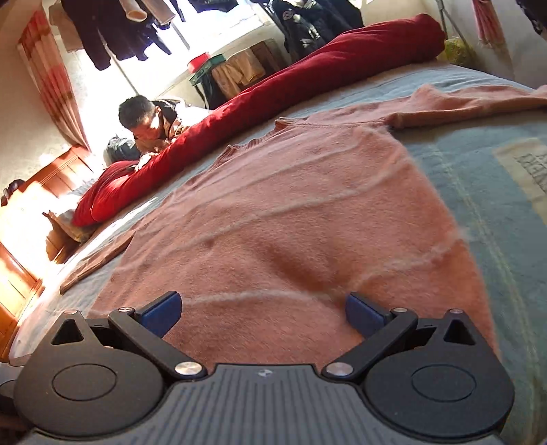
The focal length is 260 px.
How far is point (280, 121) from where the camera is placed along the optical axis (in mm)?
508

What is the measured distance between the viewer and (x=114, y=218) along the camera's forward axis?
957mm

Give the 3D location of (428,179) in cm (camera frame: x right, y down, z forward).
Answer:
(12.3, -3.5, 17.5)

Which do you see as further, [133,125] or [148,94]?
[148,94]

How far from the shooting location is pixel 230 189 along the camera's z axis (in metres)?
0.36

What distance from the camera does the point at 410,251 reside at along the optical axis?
0.14 metres

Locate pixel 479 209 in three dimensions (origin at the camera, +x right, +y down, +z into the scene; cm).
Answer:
(15.0, -1.2, 14.1)

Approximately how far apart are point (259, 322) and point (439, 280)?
0.12 m

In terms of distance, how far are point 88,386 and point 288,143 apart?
1.333 feet

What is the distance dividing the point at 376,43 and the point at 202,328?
820 mm

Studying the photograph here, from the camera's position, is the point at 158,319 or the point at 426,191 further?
the point at 426,191

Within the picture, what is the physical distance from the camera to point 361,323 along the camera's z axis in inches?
4.29

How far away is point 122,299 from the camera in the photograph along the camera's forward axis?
0.29 m

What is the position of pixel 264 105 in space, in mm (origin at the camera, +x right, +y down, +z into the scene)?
(-24, -355, 717)

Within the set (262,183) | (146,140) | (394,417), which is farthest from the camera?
(146,140)

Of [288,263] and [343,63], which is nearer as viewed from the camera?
[288,263]

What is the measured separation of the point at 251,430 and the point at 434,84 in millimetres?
540

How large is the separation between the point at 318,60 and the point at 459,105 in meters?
0.55

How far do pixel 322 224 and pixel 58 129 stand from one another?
2.16 meters

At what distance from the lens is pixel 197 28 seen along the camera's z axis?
1.97m

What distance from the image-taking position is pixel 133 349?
0.06 metres

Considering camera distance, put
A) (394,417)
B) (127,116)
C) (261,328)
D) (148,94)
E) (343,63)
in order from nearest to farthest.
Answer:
(394,417) → (261,328) → (343,63) → (127,116) → (148,94)

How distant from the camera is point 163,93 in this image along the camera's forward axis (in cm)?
237.1
